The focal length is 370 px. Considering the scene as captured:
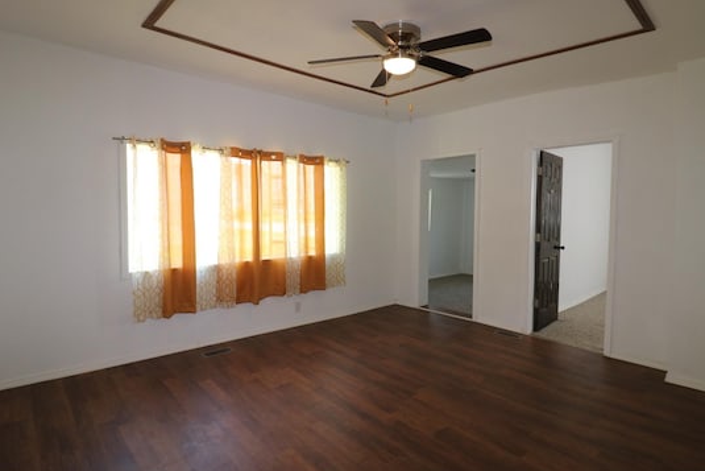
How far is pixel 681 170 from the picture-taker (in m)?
3.24

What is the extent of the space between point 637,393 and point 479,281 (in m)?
2.10

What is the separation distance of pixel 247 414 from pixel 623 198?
4.01m

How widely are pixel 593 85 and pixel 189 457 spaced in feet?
15.9

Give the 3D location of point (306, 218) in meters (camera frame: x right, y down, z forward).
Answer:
(-0.58, -0.21, 4.68)

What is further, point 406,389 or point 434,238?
point 434,238

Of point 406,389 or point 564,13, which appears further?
point 406,389

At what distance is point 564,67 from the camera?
11.3 ft

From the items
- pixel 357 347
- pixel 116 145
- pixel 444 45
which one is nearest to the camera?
pixel 444 45

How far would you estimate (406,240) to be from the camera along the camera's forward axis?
5.81 meters

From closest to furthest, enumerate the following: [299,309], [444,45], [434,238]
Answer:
[444,45] → [299,309] → [434,238]

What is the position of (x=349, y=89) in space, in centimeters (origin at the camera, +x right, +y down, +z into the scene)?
(-3, -164, 418)

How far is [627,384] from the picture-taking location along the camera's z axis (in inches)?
126

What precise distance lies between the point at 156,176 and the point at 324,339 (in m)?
2.47

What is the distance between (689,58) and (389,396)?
3.80m

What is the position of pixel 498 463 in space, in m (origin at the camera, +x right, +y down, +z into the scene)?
(0.87, 1.36, 2.19)

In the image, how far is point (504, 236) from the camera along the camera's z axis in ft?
15.3

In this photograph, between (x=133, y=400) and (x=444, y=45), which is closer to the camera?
(x=444, y=45)

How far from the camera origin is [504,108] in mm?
4579

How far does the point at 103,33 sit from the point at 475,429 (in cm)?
403

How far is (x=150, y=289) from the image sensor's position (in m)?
3.60

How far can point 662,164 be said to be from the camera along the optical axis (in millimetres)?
3487

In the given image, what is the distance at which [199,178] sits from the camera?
389 cm
